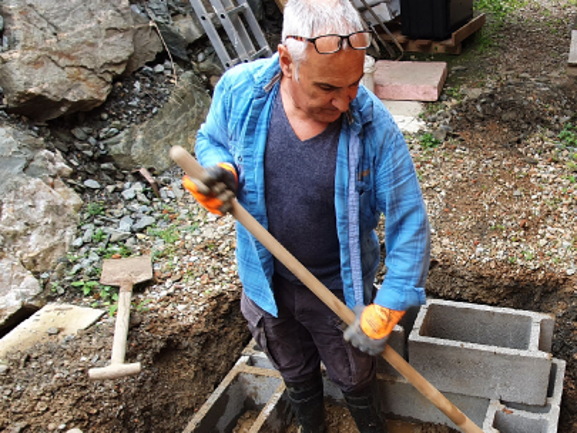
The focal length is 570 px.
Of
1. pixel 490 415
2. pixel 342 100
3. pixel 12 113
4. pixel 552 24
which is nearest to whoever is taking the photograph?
pixel 342 100

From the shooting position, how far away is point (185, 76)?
21.5 ft

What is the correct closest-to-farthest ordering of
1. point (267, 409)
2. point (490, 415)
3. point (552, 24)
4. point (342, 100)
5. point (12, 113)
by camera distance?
point (342, 100) < point (490, 415) < point (267, 409) < point (12, 113) < point (552, 24)

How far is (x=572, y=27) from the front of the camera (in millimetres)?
9090

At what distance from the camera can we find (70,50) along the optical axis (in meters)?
5.81

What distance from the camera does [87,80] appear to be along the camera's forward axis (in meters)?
5.82

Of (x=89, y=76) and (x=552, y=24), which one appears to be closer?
(x=89, y=76)

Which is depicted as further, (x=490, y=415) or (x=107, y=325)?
(x=107, y=325)

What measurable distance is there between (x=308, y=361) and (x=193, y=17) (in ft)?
16.2

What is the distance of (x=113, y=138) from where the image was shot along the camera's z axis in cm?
583

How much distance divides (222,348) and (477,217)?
7.37 feet

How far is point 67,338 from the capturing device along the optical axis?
13.0ft

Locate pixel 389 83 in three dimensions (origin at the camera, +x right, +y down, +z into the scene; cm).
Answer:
(128, -159, 703)

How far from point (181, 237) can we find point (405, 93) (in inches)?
133

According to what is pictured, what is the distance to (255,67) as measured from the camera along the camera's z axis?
2575 mm

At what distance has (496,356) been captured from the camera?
3.11 m

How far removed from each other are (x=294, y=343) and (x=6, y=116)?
3383mm

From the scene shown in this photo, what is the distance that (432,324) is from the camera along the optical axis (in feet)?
12.3

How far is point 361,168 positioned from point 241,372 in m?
1.95

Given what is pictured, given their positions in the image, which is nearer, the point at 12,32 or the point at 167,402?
the point at 167,402

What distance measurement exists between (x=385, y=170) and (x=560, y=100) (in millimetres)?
4908

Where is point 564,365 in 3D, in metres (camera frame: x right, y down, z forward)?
(1.70, 0.92, 3.14)

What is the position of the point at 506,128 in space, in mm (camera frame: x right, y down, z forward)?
(2369, -970, 5927)
